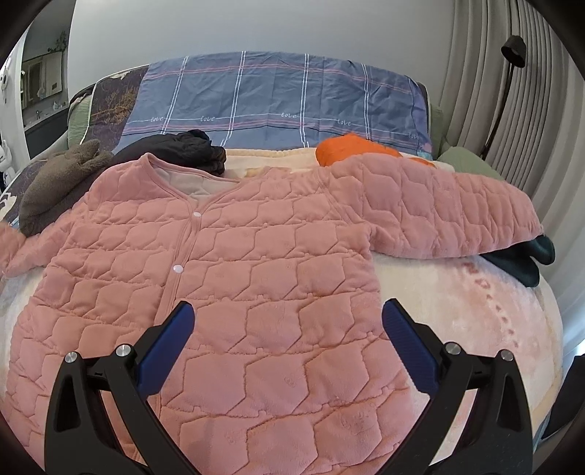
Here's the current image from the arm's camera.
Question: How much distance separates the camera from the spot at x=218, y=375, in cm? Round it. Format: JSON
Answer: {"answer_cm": 15}

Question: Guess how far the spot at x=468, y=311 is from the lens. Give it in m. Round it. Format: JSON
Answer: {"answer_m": 0.22}

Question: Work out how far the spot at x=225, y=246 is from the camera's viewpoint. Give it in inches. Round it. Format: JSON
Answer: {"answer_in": 10}

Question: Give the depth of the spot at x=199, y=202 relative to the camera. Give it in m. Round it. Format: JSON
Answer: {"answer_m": 0.31}

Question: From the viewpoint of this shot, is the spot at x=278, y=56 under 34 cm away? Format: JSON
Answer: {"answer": false}

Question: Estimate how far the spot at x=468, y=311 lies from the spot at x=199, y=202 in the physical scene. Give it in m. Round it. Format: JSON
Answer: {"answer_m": 0.41}

